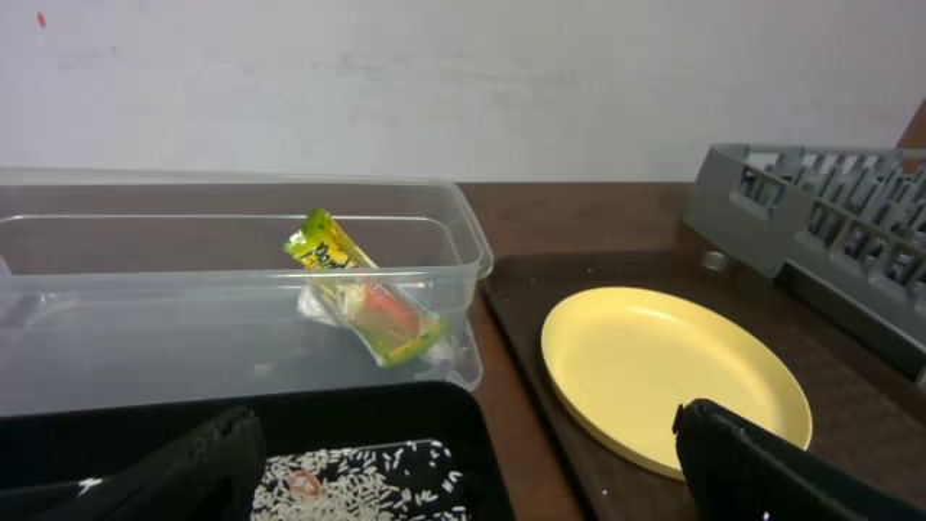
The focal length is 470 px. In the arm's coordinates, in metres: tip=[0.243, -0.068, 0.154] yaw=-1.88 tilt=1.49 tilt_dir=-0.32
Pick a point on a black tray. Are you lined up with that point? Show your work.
Black tray: pixel (65, 447)
Going straight down, the gripper lands: below the picture
Offset right in the picture ≈ -0.178 m
Offset up in the picture ≈ 0.083 m
Picture right, in the arm's axes = (cos(yaw), sin(yaw)) = (cos(-1.88), sin(-1.88)) = (-0.304, -0.953)
Picture up, in the arm's axes = (-sin(yaw), cos(yaw)) = (0.953, -0.304)
Move = offset right × picture right + offset up × picture up = -0.178 × (-0.304, -0.953) + 0.083 × (0.953, -0.304) = (0.133, 0.144) m
Target = tip + move = (0.243, -0.068) + (0.133, 0.144) = (0.376, 0.076) m
Length of the move = √(0.133² + 0.144²) = 0.196 m
Lined up (within 0.02 m)? 0.196 ≥ 0.02, so no
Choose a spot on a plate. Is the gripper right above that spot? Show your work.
Plate: pixel (644, 353)
Going straight down, the gripper lands: below the picture
Offset right in the picture ≈ 0.162 m
Offset up in the picture ≈ 0.216 m
Picture right, in the arm's axes = (cos(yaw), sin(yaw)) = (cos(-1.88), sin(-1.88)) = (-0.304, -0.953)
Picture up, in the arm's axes = (-sin(yaw), cos(yaw)) = (0.953, -0.304)
Move = offset right × picture right + offset up × picture up = 0.162 × (-0.304, -0.953) + 0.216 × (0.953, -0.304) = (0.157, -0.220) m
Target = tip + move = (0.243, -0.068) + (0.157, -0.220) = (0.400, -0.288) m
Length of the move = √(0.157² + (-0.220)²) = 0.270 m
Lined up (within 0.02 m)? 0.270 ≥ 0.02, so no
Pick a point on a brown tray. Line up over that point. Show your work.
Brown tray: pixel (865, 403)
Going straight down, the gripper lands: below the picture
Offset right in the picture ≈ 0.326 m
Offset up in the picture ≈ 0.185 m
Picture right, in the arm's axes = (cos(yaw), sin(yaw)) = (cos(-1.88), sin(-1.88)) = (-0.304, -0.953)
Picture up, in the arm's axes = (-sin(yaw), cos(yaw)) = (0.953, -0.304)
Move = offset right × picture right + offset up × picture up = 0.326 × (-0.304, -0.953) + 0.185 × (0.953, -0.304) = (0.077, -0.367) m
Target = tip + move = (0.243, -0.068) + (0.077, -0.367) = (0.320, -0.435) m
Length of the move = √(0.077² + (-0.367)²) = 0.375 m
Lined up before moving (within 0.02 m)? 0.375 ≥ 0.02, so no
